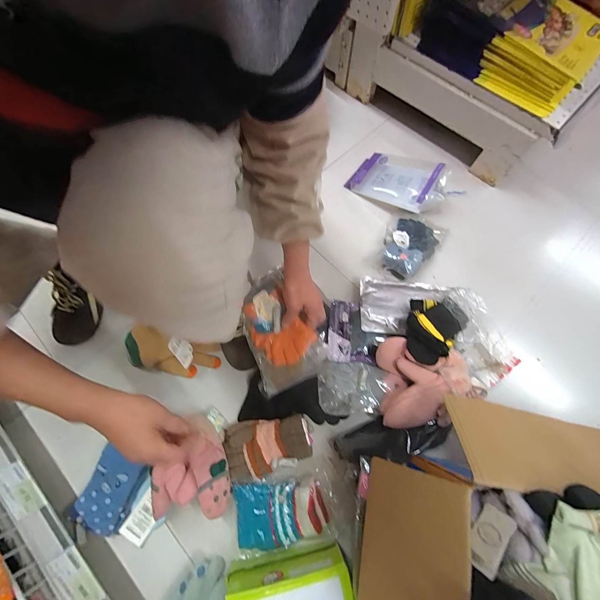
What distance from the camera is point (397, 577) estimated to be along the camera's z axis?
1.209 feet

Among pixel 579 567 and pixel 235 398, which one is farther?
pixel 235 398

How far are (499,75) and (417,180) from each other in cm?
26.4

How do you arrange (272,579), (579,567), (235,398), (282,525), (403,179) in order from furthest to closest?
(403,179) > (235,398) > (282,525) > (272,579) > (579,567)

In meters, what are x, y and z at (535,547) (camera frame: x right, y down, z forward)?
(0.257, 0.269, 0.312)

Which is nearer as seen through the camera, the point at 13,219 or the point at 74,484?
the point at 13,219

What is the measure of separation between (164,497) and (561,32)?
120.7 centimetres

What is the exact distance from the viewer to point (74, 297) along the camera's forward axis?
585mm

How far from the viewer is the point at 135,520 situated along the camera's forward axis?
1.704 ft

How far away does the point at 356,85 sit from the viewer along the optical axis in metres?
0.817

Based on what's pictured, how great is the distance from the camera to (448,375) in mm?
528

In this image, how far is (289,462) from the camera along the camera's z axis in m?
0.533

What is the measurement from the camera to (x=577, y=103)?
61.4 cm

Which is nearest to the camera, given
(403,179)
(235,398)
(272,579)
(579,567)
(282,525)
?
(579,567)

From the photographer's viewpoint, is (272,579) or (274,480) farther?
(274,480)

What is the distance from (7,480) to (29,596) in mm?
166

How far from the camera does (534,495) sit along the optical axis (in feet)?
1.133

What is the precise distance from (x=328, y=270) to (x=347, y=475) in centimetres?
43.0

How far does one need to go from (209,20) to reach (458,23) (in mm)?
729

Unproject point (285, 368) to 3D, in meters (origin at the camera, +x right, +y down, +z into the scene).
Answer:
(-0.026, 0.121, 0.504)

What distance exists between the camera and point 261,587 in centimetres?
43.3

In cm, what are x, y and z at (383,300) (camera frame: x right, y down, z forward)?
(18.2, 0.0, 62.4)

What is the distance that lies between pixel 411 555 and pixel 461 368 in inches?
12.07
